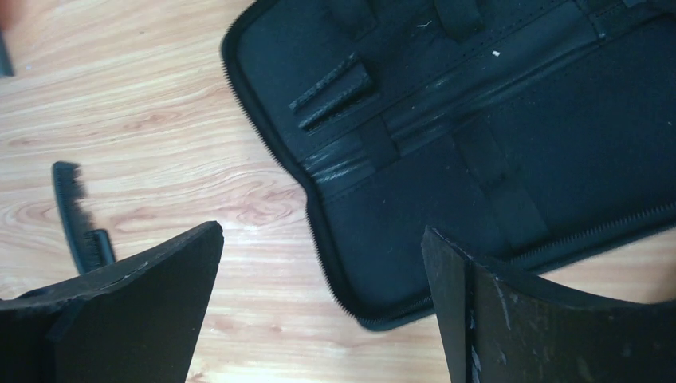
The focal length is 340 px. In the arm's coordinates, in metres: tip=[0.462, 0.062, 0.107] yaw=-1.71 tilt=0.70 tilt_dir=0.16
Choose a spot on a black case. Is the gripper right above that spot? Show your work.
Black case: at (468, 117)
Where the gripper would land: (356, 192)
Gap right in the image ≈ 0.066 m
Gap up in the image ≈ 0.048 m
Image right, in the arm's axes = (cos(yaw), sin(yaw)) = (cos(-1.71), sin(-1.71)) = (-0.139, -0.990)
Image up, in the arm's axes = (-sin(yaw), cos(yaw)) = (0.990, -0.139)
Move = gap right * image right + gap up * image up = 0.066 * (-0.139, -0.990) + 0.048 * (0.990, -0.139) = (0.038, -0.072) m
Goal = tip + move = (0.462, 0.062) + (0.038, -0.072) = (0.500, -0.010) m
Length of the move = sqrt(0.038^2 + (-0.072)^2) = 0.081 m
Lined up (within 0.02 m)? 0.081 >= 0.02, so no
